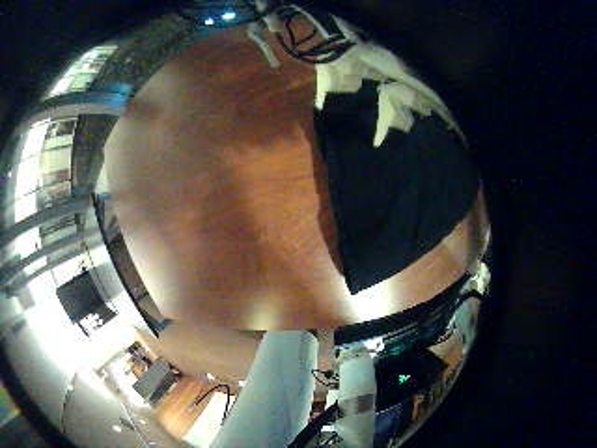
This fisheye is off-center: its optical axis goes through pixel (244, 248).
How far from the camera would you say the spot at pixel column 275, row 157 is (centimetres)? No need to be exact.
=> 14 centimetres
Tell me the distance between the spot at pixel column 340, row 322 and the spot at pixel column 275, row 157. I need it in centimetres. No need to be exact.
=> 24 centimetres
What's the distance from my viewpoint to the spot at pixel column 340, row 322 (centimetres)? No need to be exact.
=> 17 centimetres
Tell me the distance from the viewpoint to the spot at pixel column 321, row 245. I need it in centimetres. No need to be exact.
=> 15 centimetres
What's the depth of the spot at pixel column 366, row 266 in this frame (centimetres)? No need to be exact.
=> 10 centimetres
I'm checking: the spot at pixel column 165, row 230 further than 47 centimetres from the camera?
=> no
